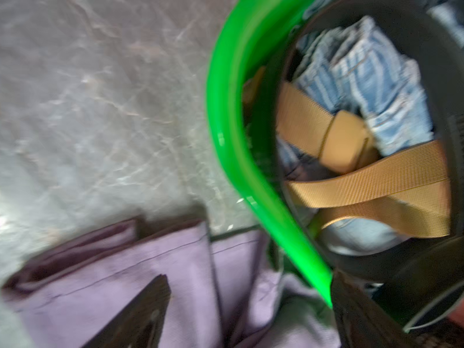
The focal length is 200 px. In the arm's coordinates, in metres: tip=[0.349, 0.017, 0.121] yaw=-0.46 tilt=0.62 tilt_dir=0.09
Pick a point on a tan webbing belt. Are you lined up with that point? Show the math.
Tan webbing belt: at (395, 192)
Going straight down, the gripper lands at: (191, 212)
Gap right in the picture ≈ 0.164 m
Gap up in the picture ≈ 0.018 m
Picture right, in the arm's axes = (cos(yaw), sin(yaw)) = (cos(-0.46), sin(-0.46)) = (0.896, -0.444)
Picture up, in the arm's axes = (-sin(yaw), cos(yaw)) = (0.444, 0.896)
Move = gap right · picture right + gap up · picture up = 0.164 · (0.896, -0.444) + 0.018 · (0.444, 0.896) = (0.155, -0.057) m
Goal = tip + move = (0.349, 0.017) + (0.155, -0.057) = (0.504, -0.040) m
Length of the move = √(0.155² + (-0.057)²) = 0.165 m
Lined up (within 0.02 m)? 0.165 ≥ 0.02, so no
